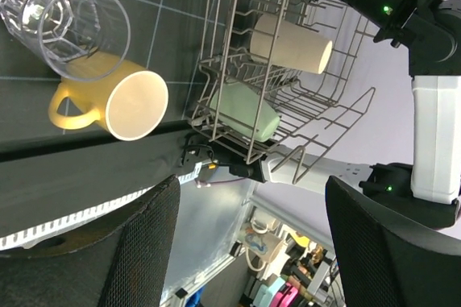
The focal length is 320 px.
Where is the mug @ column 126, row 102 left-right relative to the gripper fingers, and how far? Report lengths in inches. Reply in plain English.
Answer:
Just about 5 inches to the left.
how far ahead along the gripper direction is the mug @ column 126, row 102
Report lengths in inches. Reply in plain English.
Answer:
6 inches.
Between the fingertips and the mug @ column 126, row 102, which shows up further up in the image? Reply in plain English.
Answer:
The mug @ column 126, row 102 is further up in the image.
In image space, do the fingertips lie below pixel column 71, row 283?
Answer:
No.
